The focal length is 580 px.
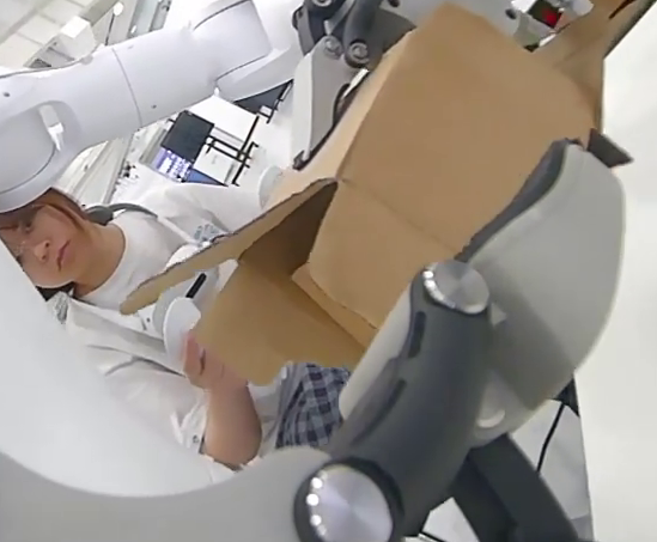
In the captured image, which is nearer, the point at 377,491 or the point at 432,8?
the point at 377,491

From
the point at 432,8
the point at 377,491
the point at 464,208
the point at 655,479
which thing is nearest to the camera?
the point at 377,491

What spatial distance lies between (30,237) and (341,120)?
2.305 feet

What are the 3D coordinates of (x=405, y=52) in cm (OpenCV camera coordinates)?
(2.8, -7.4, 20.1)

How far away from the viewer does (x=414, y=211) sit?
18.1cm

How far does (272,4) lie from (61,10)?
20.688ft

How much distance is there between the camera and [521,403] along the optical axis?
104 millimetres

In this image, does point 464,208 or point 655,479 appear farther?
point 655,479

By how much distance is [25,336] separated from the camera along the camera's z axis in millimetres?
384

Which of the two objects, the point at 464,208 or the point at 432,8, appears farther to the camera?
the point at 432,8

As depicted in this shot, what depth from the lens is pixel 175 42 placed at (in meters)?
0.490

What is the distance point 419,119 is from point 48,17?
6580mm

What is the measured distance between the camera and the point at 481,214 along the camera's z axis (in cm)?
19.0

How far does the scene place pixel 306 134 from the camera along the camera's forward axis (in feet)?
0.704

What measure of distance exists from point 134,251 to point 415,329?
86.3 cm

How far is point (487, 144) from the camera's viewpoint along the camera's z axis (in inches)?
7.89

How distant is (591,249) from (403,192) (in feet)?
0.276

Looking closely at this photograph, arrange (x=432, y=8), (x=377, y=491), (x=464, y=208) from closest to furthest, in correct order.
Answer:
(x=377, y=491), (x=464, y=208), (x=432, y=8)

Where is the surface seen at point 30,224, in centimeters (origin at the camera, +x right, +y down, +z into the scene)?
(-42.4, -5.0, 76.7)

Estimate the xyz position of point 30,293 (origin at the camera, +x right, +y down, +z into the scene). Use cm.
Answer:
(-21.8, 2.5, 40.3)

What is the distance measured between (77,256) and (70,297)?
0.103 meters

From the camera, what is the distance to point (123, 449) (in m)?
0.420

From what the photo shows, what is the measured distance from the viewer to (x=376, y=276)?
0.611ft
